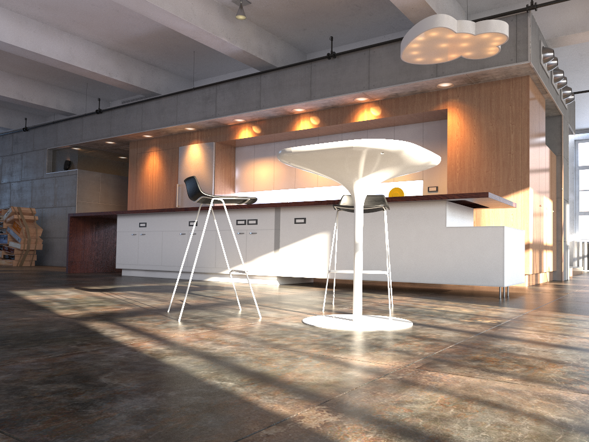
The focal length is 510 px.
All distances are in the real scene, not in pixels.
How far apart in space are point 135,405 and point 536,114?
692 cm

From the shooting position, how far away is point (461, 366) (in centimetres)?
178

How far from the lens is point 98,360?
1.79 m

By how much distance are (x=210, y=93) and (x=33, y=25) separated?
288 centimetres

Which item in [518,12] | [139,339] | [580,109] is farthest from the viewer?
[580,109]

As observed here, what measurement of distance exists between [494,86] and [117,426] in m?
6.75

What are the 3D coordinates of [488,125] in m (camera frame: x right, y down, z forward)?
(2.30, -1.43, 6.81)

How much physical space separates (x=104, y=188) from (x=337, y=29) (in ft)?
22.0

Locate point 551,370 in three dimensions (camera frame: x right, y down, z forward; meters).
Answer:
(0.81, 0.47, 1.75)

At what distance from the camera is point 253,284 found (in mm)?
6063

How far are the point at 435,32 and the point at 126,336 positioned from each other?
4.37 meters

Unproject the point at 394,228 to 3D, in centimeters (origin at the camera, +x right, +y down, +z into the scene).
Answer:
(80, -4, 521)

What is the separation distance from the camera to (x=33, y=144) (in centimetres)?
1224

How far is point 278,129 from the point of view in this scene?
346 inches

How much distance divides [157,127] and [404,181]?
4901 millimetres

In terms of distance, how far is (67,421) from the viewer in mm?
1152

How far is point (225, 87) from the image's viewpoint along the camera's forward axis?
29.0 ft

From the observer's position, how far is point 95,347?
2028mm

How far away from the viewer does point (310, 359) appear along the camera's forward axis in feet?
6.08

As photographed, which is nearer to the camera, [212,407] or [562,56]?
[212,407]

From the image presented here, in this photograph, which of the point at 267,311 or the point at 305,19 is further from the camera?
the point at 305,19

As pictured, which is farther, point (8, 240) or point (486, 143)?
point (8, 240)

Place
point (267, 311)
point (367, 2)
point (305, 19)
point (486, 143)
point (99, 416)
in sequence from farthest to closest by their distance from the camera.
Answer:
point (305, 19) > point (367, 2) > point (486, 143) > point (267, 311) > point (99, 416)
